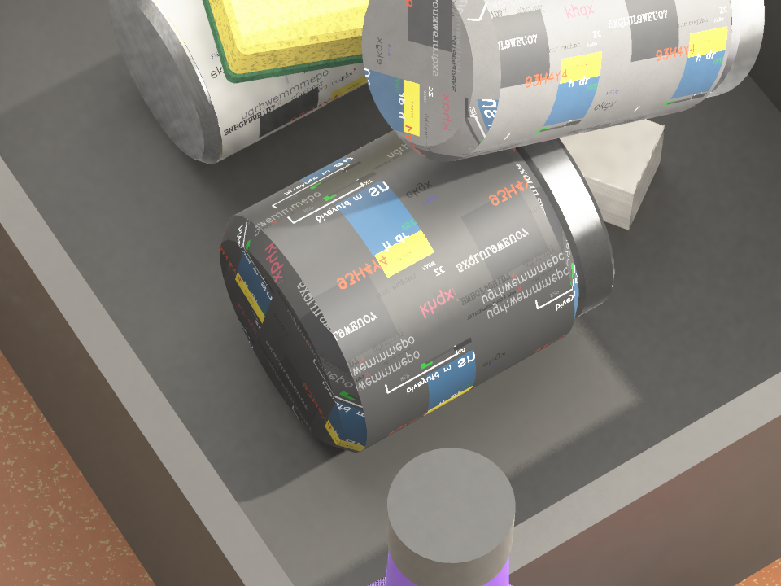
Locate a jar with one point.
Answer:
(412, 279)

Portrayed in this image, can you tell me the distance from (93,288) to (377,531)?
0.453ft

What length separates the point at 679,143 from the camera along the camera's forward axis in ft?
3.728

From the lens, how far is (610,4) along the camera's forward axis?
3.248 ft

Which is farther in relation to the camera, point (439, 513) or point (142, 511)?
point (142, 511)

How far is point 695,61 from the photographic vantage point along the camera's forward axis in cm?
101.7

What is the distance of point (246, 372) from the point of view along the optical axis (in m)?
1.088

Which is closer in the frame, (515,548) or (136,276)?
(515,548)

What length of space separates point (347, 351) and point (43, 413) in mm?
133

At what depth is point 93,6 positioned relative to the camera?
1.165 meters

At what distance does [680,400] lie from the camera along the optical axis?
42.65 inches

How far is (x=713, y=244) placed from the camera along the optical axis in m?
1.115

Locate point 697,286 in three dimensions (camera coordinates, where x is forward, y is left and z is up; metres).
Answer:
(1.106, -0.109, 0.002)

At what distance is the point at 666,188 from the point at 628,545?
20.4 cm

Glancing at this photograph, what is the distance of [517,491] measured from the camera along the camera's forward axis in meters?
1.065

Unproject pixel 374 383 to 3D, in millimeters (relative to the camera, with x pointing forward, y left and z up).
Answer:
(1011, 5, -29)

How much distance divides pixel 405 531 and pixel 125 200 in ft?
1.368

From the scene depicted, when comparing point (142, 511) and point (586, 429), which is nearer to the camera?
point (142, 511)
